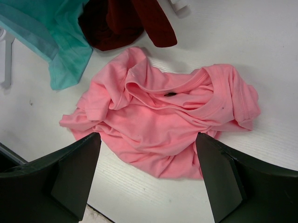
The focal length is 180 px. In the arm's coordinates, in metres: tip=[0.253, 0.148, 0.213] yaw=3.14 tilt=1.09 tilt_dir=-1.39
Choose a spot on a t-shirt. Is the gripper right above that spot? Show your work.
T-shirt: at (162, 116)
Spot straight below the gripper: (182, 142)
Gap right in the image ≈ -0.039 m
Gap up in the image ≈ 0.051 m
Image right, in the arm's axes = (cos(yaw), sin(yaw)) = (cos(3.14), sin(3.14)) = (-1.000, 0.002)
Image up, in the arm's axes = (-sin(yaw), cos(yaw)) = (-0.002, -1.000)
Move = gap right * image right + gap up * image up = -0.039 * (-1.000, 0.002) + 0.051 * (-0.002, -1.000) = (0.039, -0.051) m
Target = tip + move = (0.253, 0.148) + (0.039, -0.051) = (0.292, 0.097) m
Length of the move = sqrt(0.039^2 + (-0.051)^2) = 0.064 m
Lined up (within 0.02 m)? 0.064 >= 0.02, so no
